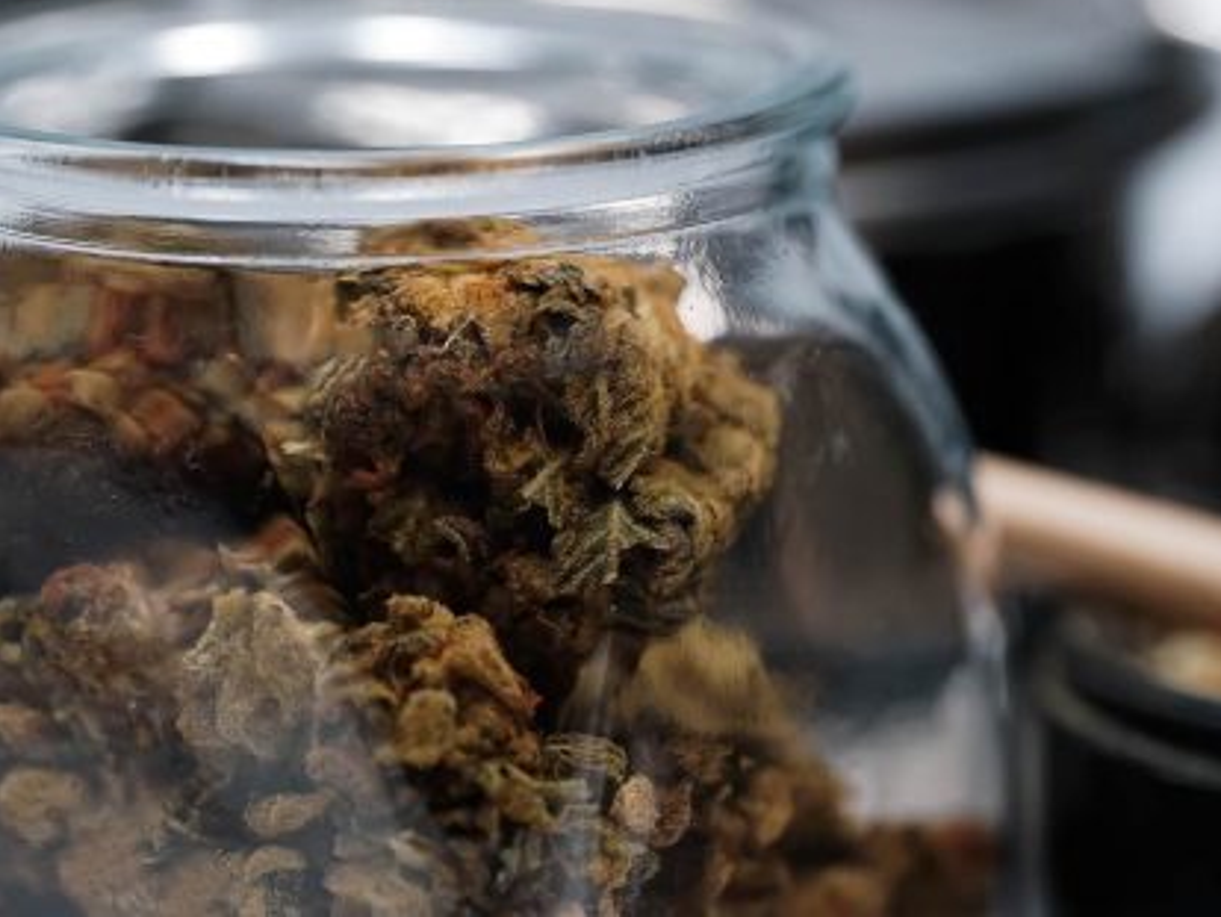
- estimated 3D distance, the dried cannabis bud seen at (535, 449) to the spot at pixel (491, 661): 0.014 metres
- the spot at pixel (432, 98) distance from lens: 0.292 metres
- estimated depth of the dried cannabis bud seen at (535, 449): 0.229 metres
